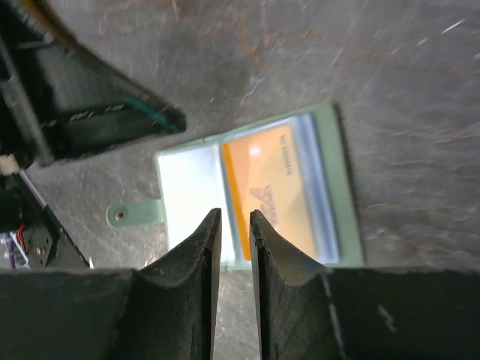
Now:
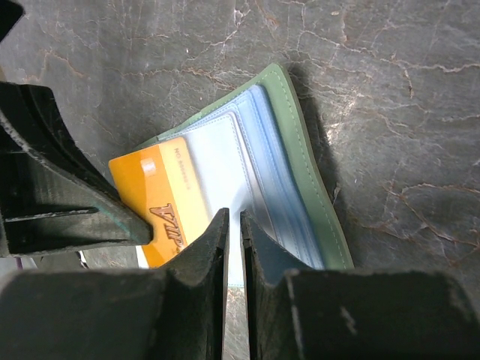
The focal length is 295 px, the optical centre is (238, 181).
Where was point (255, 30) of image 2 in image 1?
[267, 93]
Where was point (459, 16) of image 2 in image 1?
[397, 103]
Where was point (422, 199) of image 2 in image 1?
[379, 214]
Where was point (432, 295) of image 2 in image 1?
on the gripper
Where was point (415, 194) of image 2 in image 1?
[375, 210]
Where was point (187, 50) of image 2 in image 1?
[211, 100]
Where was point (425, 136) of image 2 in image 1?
[381, 173]
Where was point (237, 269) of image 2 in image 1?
[246, 267]
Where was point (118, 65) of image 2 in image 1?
hidden
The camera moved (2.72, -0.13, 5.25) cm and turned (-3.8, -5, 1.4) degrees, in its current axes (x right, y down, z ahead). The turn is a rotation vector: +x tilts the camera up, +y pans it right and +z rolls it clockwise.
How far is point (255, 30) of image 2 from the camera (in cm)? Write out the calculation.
Same point in image 1: (267, 93)
Lens distortion: small
Without the rotation = (267, 93) rotated by (3.8, 5, -1.4) degrees = (292, 69)
Parallax in y = 69 - 30 = 39 px
Pixels from centre = 69 - 181 = -112 px
Depth = (focal length * move down - pixels from centre * move ahead) / parallax = (295 * (-0.13) - (-112) * 5.25) / 39 = (-38.35 - (-588)) / 39 = 549.65 / 39 = 14.1 cm
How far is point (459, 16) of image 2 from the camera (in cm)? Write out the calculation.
Same point in image 1: (397, 103)
Lens distortion: small
Without the rotation = (397, 103) rotated by (3.8, 5, -1.4) degrees = (433, 72)
Parallax in y = 72 - 16 = 56 px
Pixels from centre = 72 - 181 = -109 px
Depth = (focal length * move down - pixels from centre * move ahead) / parallax = (295 * (-0.13) - (-109) * 5.25) / 56 = (-38.35 - (-572.25)) / 56 = 533.9 / 56 = 9.5 cm
